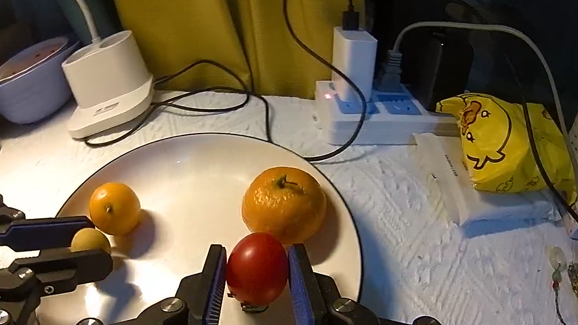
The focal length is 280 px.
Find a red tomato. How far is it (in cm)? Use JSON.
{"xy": [257, 268], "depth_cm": 11.0}
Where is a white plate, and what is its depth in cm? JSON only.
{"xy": [187, 172], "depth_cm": 18.8}
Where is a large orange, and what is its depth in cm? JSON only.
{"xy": [283, 203], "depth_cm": 13.2}
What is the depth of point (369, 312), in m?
0.073
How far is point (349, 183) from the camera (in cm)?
19.0
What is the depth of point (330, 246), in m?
0.138
